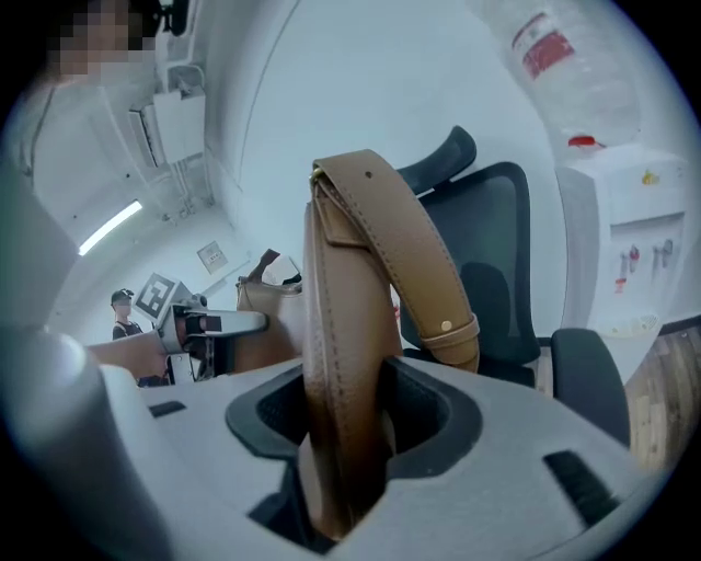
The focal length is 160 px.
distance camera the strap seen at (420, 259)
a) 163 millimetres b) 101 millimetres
b
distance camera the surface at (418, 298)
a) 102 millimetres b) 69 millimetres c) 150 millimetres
a
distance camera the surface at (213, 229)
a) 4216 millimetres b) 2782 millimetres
b
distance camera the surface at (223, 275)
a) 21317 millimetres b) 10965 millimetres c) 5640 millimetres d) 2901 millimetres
d
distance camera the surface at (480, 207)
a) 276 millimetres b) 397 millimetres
b
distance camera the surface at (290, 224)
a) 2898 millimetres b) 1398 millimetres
b
